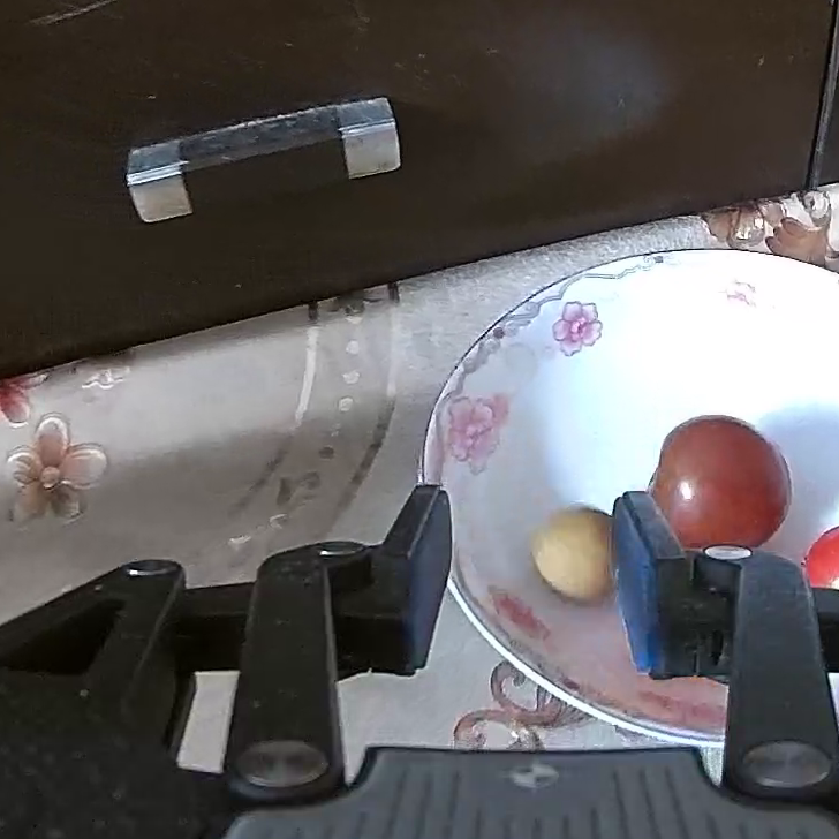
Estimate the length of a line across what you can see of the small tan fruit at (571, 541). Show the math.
Real size ≈ 2.7 cm
Edges: (571, 507), (571, 601)
Size in pixels = 601 − 507 = 94 px
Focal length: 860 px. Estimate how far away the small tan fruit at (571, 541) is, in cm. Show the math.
Distance from the camera = focal length × real size / size in pixels = 860 × 2.7 / 94 = 24.7 cm
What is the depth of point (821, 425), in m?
0.28
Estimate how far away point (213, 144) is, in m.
0.27
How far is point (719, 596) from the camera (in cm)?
10.9
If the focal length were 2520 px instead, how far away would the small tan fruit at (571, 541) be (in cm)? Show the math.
Distance from the camera = focal length × real size / size in pixels = 2520 × 2.7 / 94 = 72.4 cm
